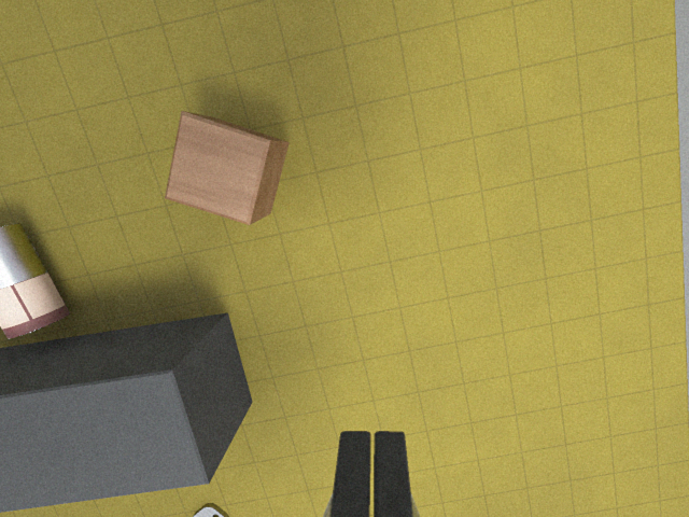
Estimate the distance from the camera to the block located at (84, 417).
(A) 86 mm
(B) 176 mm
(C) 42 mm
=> B
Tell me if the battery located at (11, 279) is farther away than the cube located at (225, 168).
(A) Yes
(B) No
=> A
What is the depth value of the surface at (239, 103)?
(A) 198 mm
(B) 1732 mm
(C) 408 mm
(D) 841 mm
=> A
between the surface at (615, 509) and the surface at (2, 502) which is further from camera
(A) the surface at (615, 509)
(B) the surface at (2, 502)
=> A
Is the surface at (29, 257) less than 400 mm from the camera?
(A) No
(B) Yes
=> B
